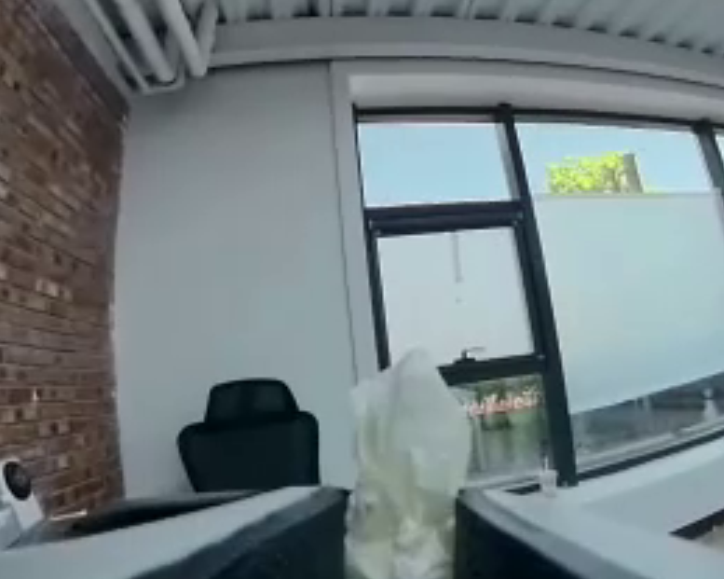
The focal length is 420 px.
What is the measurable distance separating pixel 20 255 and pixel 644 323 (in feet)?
9.736

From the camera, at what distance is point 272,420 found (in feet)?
5.018

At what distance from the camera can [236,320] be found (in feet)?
5.861

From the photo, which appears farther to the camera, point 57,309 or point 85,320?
point 85,320

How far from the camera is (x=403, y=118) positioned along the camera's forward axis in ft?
7.627

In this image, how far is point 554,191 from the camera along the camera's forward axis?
2.325 m

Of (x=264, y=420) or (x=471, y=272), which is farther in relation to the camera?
(x=471, y=272)

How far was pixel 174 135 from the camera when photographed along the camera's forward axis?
6.341 feet

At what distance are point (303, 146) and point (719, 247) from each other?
278.8cm

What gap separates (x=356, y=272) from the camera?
1.844 meters

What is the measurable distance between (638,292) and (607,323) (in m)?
0.310

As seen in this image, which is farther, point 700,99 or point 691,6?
point 700,99

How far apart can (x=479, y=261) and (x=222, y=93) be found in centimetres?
159.4

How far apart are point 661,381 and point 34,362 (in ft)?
9.886

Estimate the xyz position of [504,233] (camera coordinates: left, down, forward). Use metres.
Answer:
(-0.782, -0.309, 2.221)

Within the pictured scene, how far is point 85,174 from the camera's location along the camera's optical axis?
5.148 ft

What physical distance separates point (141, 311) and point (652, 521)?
2.622 meters

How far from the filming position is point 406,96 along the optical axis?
2.220 metres

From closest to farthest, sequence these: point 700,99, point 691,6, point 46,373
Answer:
point 46,373, point 691,6, point 700,99

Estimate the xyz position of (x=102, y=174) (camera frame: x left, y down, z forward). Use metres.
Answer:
(1.158, -0.500, 1.701)

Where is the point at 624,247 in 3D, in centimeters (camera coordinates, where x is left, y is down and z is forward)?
(-159.4, -25.5, 227.0)

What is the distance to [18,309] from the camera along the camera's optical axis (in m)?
1.146

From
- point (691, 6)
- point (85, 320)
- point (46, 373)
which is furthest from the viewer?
point (691, 6)
